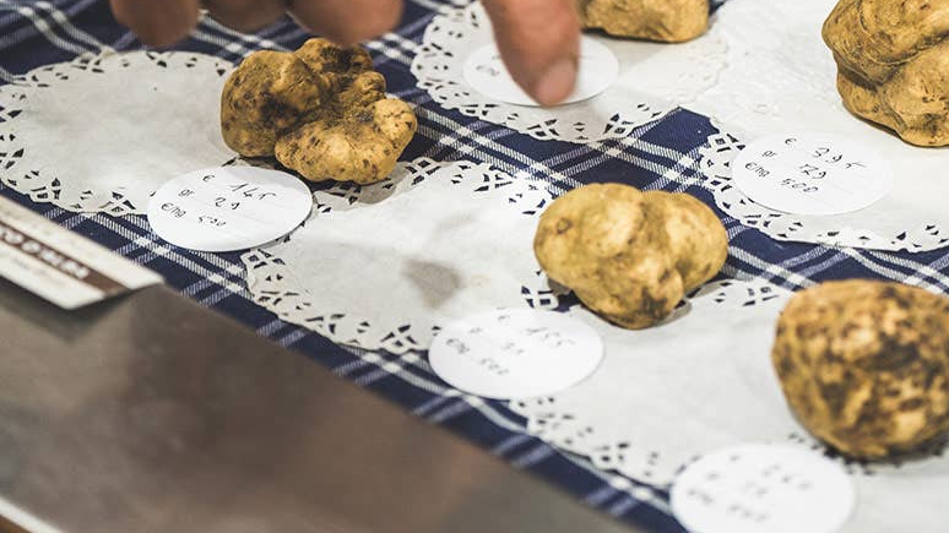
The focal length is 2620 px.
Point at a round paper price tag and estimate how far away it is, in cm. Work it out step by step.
Position in the image: (515, 353)
Opposite edges: (429, 357), (602, 349)
Size in the image = √((602 - 429)² + (357 - 349)²) = 173 px
True size ≈ 5.0 cm
Distance = focal length · true size / size in the image = 2620 · 5.0 / 173 = 75.7 cm
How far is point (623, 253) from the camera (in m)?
0.747
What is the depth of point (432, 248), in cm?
80.1
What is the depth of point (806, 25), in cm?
92.2
